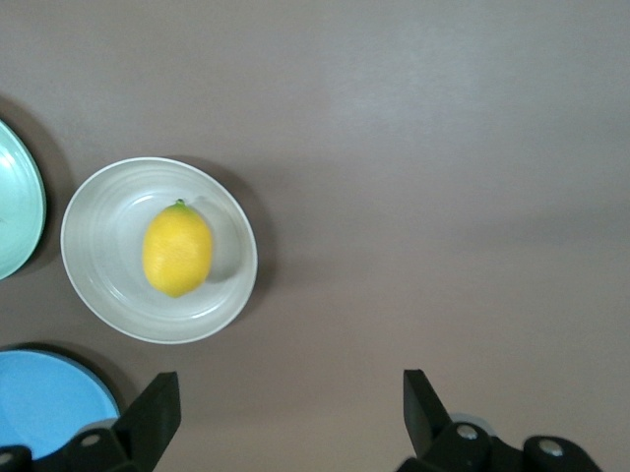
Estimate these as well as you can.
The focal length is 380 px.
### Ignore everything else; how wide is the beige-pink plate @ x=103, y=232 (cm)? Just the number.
19.8

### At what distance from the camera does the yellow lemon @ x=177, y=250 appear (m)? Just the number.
0.342

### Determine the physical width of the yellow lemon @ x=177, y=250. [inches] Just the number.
2.4

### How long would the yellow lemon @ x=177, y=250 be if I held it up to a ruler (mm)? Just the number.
90

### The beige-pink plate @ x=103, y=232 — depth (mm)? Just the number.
395

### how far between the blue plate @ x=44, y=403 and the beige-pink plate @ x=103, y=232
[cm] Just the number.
23.4

